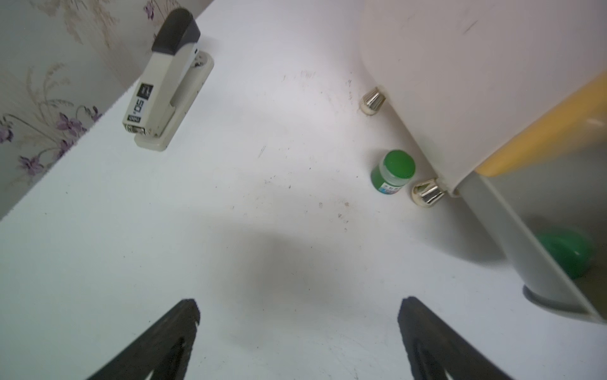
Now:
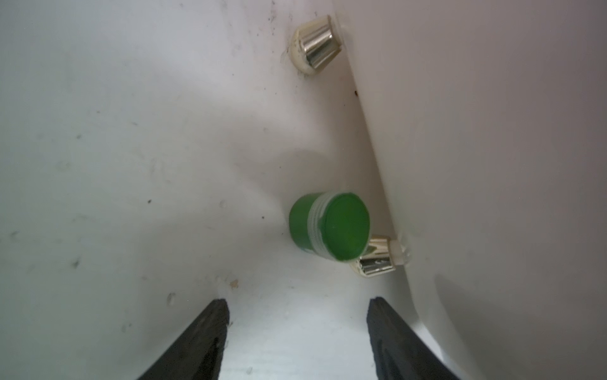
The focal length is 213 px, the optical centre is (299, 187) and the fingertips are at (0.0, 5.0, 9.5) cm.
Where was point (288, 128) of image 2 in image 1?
[365, 139]
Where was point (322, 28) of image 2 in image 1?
[374, 92]
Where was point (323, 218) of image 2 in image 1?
[385, 160]
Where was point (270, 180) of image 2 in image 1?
[358, 161]
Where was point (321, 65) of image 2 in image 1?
[378, 108]
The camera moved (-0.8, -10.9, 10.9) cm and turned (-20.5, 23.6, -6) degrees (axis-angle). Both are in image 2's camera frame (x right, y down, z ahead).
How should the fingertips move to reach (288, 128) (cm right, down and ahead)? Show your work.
Same point in image 1: (365, 139)
Lens distortion: small
With the camera's turn undone = (365, 139) rotated by (20.5, -23.6, 6) degrees = (287, 55)
Shift in y = 55 - 128 = -73 px
Pixels from centre = 55 - 187 = -132 px
Depth = (focal length * move down - pixels from centre * move ahead) / shift = (213 * (-10.9) - (-132) * 10.9) / (-73) = (-2321.7 - (-1438.8)) / (-73) = -882.9 / (-73) = 12.1 cm
Right of the camera: about -0.7 cm
Down from the camera: about -3.1 cm
Offset = (right, down, depth) - fingertips = (-0.7, -3.1, 12.1) - (0.0, 5.0, 9.5) = (-0.7, -8.1, 2.6) cm
Between the fingers? no
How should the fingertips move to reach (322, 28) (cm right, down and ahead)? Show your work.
Same point in image 1: (374, 92)
Lens distortion: small, but non-square pixels can throw off triangulation
Depth: about 11.9 cm
Right of the camera: about 1.3 cm
Down from the camera: about -8.3 cm
Offset = (right, down, depth) - fingertips = (1.3, -8.3, 11.9) - (0.0, 5.0, 9.5) = (1.3, -13.3, 2.4) cm
Between the fingers? no
